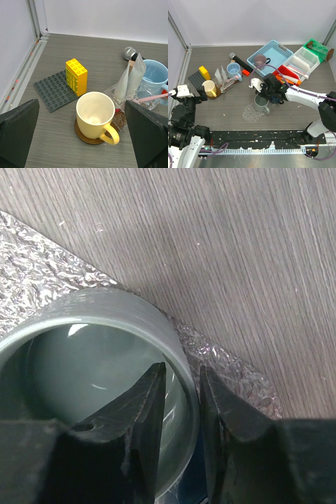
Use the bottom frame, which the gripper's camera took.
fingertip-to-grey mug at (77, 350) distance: 3 inches
